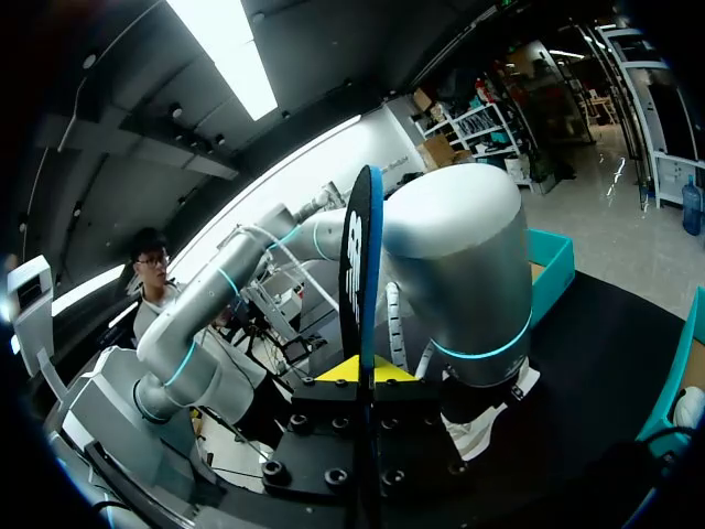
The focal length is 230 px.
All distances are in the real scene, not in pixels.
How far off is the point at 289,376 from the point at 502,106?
4.15m

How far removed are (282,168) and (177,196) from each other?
2.38 metres

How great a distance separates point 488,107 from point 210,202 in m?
5.39

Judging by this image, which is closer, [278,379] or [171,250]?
[278,379]

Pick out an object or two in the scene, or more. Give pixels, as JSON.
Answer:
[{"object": "insole", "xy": [360, 265]}]

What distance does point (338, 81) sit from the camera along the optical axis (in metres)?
3.45

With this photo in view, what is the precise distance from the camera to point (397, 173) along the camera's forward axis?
14.653 feet

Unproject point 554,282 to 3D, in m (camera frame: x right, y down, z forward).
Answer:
(0.486, 0.029, 0.460)

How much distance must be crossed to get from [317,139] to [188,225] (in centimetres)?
341.8

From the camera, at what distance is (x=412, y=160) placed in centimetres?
444.1

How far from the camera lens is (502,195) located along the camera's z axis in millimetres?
102

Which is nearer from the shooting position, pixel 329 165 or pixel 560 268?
pixel 560 268

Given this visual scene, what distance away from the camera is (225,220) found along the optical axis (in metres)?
4.20

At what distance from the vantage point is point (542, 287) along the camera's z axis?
0.45 metres

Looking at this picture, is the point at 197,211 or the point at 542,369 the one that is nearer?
the point at 542,369

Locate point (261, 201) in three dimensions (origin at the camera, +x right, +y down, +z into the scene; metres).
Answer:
(-2.188, -1.450, 4.264)

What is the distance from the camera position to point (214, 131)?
254.7cm

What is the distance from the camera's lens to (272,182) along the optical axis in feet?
13.84
